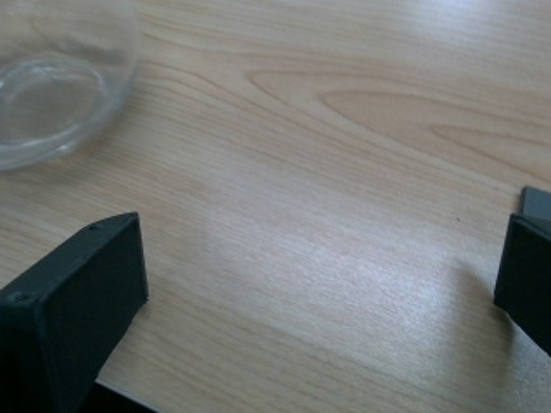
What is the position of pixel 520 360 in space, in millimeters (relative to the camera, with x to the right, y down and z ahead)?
(59, 37, 89)

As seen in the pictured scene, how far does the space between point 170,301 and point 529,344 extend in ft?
0.299

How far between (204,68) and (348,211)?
0.078 metres

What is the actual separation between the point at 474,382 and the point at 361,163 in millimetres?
66

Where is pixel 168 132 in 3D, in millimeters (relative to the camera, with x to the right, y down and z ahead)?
(-36, -25, 127)

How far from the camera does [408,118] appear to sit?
0.125m

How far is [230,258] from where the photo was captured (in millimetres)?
105

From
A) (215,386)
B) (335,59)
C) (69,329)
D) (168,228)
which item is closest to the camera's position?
(69,329)

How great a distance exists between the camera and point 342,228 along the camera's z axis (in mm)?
107

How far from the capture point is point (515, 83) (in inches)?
5.13

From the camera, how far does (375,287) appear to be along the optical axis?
0.324ft

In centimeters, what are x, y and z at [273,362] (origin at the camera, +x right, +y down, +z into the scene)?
(0.0, 3.8, 9.1)

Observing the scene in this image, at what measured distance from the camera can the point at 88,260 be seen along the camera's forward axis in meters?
0.067

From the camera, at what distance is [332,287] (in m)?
0.099

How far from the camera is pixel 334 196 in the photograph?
112mm

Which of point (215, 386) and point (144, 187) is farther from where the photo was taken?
point (144, 187)

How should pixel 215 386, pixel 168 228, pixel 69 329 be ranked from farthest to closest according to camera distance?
pixel 168 228
pixel 215 386
pixel 69 329

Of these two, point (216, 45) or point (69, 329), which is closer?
point (69, 329)

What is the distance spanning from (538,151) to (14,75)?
18.5cm

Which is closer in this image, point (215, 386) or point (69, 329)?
point (69, 329)

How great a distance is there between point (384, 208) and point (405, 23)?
0.281 ft

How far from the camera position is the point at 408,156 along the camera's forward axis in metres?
0.118

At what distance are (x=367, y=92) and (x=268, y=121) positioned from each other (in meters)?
0.037
